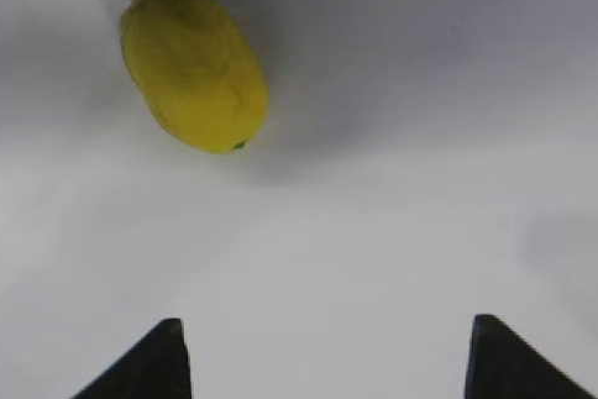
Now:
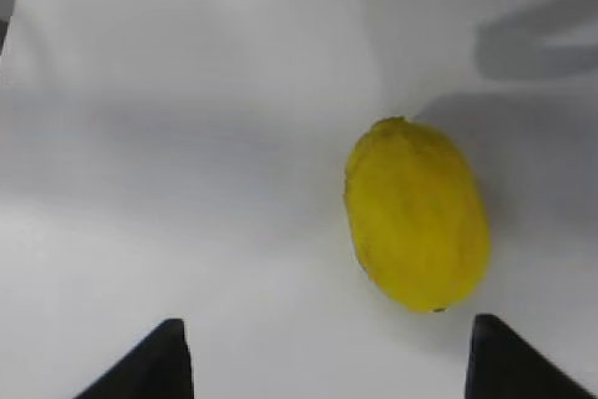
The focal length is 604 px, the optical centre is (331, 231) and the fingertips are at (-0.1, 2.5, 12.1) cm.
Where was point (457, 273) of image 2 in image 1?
[244, 113]
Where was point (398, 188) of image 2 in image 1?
[170, 52]
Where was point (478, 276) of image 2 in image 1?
[267, 111]
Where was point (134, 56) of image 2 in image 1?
out of view
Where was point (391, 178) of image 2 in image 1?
[159, 43]
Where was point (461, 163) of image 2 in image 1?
[218, 12]
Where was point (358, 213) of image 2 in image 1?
[144, 81]
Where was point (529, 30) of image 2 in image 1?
out of view
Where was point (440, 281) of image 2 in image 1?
[233, 125]
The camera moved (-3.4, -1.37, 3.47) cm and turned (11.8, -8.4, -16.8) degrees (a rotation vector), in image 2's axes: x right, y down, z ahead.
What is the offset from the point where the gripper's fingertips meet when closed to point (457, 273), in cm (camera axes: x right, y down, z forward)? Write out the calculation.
Same point in image 1: (244, 113)
Lens distortion: small
With the camera's turn undone = (244, 113) rotated by (-11.8, 8.4, 16.8) degrees = (352, 231)
Parallax in x = 352 - 457 = -105 px
Pixels from centre = 352 - 331 = 21 px
Depth = (focal length * move right - pixels from centre * move ahead) / parallax = (604 * (-3.4) - 21 * 3.47) / (-105) = (-2053.6 - 72.87) / (-105) = -2126.47 / (-105) = 20.3 cm
Right of the camera = (x - centre x) * depth / focal length = (457 - 331) * 20.3 / 604 = 4.2 cm
Down from the camera = (y - centre y) * depth / focal length = (273 - 231) * 20.3 / 604 = 1.4 cm
From the fingertips = (right, down, depth) - fingertips = (4.2, 1.4, 20.3) - (-0.1, 2.5, 12.1) = (4.3, -1.1, 8.2) cm
Between the fingers? no
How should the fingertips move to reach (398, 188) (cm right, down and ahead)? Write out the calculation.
Same point in image 1: (170, 52)
Lens distortion: small
With the camera's turn undone = (170, 52) rotated by (-11.8, 8.4, 16.8) degrees = (303, 159)
Parallax in x = 303 - 398 = -95 px
Pixels from centre = 303 - 331 = -28 px
Depth = (focal length * move right - pixels from centre * move ahead) / parallax = (604 * (-3.4) - (-28) * 3.47) / (-95) = (-2053.6 - (-97.16)) / (-95) = -1956.44 / (-95) = 20.6 cm
Right of the camera = (x - centre x) * depth / focal length = (398 - 331) * 20.6 / 604 = 2.3 cm
Down from the camera = (y - centre y) * depth / focal length = (188 - 231) * 20.6 / 604 = -1.5 cm
From the fingertips = (right, down, depth) - fingertips = (2.3, -1.5, 20.6) - (-0.1, 2.5, 12.1) = (2.4, -4.0, 8.5) cm
Between the fingers? no
